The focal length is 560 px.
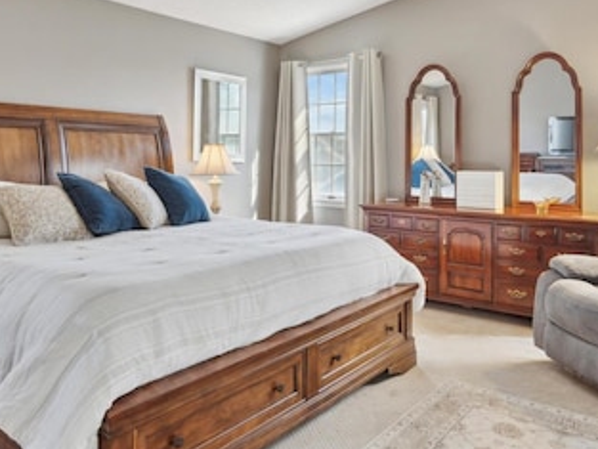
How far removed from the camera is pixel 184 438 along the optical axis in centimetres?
206

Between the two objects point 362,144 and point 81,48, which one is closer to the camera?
point 81,48

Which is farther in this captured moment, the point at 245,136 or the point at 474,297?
the point at 245,136

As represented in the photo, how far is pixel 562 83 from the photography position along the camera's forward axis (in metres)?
4.39

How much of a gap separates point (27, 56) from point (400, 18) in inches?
129

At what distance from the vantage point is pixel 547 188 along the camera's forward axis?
4552 millimetres

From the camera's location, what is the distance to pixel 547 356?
351cm

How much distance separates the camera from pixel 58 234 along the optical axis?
9.81 ft

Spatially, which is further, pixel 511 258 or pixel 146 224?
pixel 511 258

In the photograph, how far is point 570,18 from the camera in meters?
4.30

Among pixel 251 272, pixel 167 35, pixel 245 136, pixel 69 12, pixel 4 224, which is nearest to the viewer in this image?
pixel 251 272

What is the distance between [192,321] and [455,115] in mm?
3582

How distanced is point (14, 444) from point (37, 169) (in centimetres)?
216

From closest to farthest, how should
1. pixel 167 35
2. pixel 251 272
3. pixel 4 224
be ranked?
pixel 251 272, pixel 4 224, pixel 167 35

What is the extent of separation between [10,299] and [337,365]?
1.53m

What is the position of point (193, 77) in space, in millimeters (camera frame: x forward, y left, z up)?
(4974, 976, 1367)

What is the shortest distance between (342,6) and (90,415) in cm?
436

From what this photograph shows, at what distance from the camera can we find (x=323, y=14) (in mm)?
5172

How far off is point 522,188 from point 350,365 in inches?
99.7

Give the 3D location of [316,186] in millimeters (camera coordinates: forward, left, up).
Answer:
(5794, -170, 418)

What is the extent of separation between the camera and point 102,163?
4.16 metres

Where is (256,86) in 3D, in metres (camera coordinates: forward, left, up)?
(5.67, 0.45, 1.45)

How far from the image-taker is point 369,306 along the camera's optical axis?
299cm
